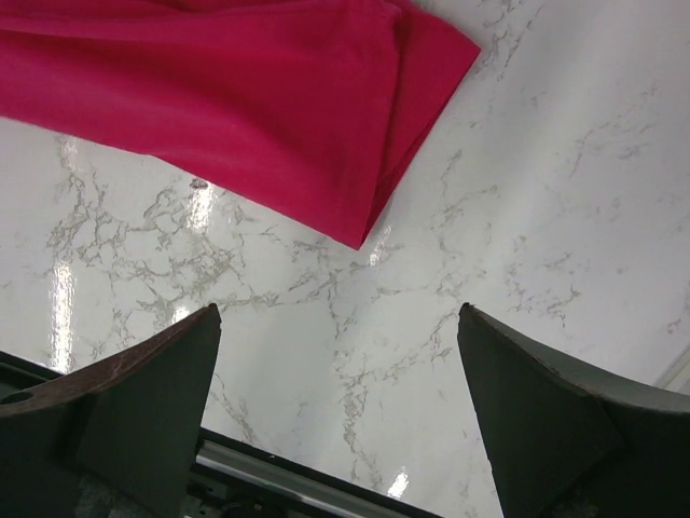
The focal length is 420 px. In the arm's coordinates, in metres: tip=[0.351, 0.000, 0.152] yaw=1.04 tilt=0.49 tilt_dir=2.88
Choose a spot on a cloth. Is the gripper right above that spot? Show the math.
Cloth: pixel (300, 105)
Going straight down, the gripper lands at: (368, 210)
Offset right in the image ≈ -0.043 m
Offset up in the image ≈ 0.065 m
Image right, in the arm's axes = (cos(yaw), sin(yaw)) = (cos(1.04), sin(1.04)) = (0.506, 0.862)
Image up, in the arm's axes = (-sin(yaw), cos(yaw)) = (-0.862, 0.506)
Move = offset right · image right + offset up · image up = -0.043 · (0.506, 0.862) + 0.065 · (-0.862, 0.506) = (-0.078, -0.004) m
Target = tip + move = (0.351, 0.000) + (-0.078, -0.004) = (0.273, -0.004) m
Length of the move = √((-0.078)² + (-0.004)²) = 0.078 m
Lined up (within 0.02 m)? 0.078 ≥ 0.02, so no
